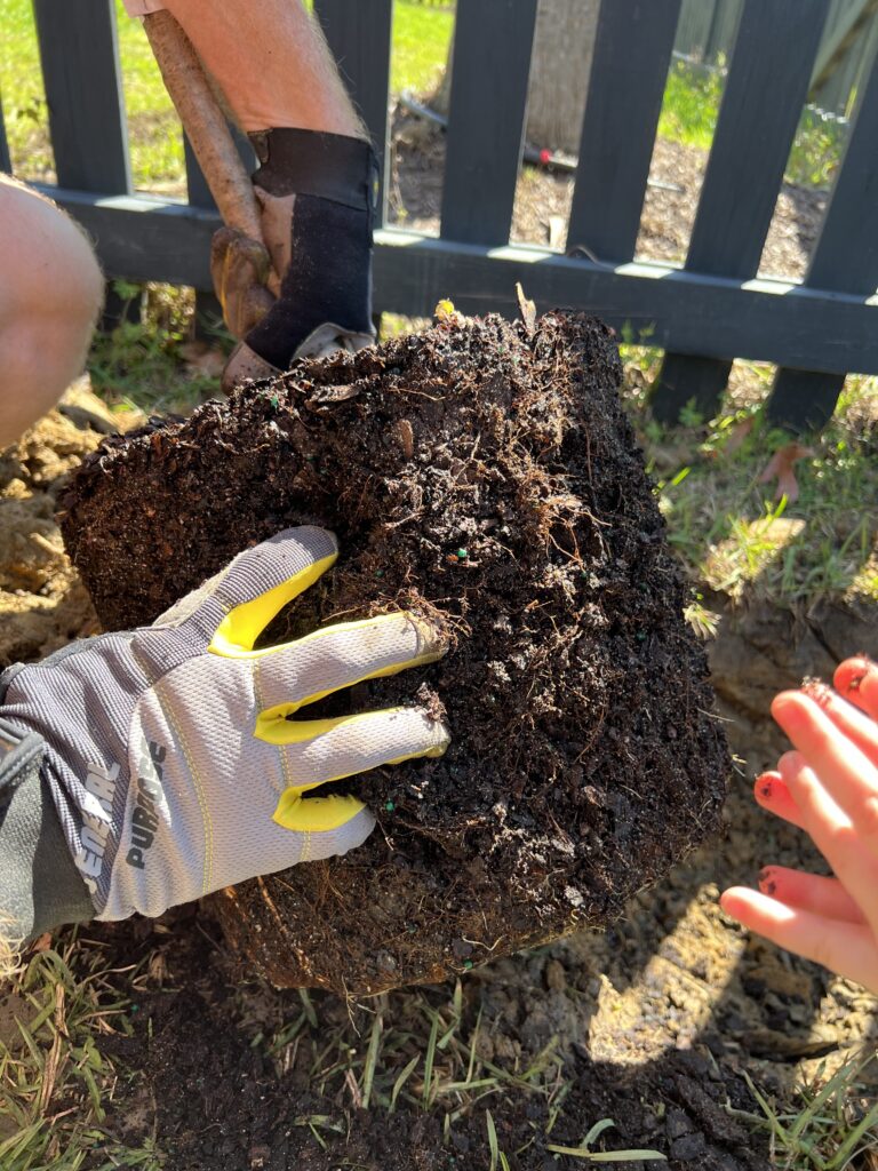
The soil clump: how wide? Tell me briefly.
About 29.0 cm.
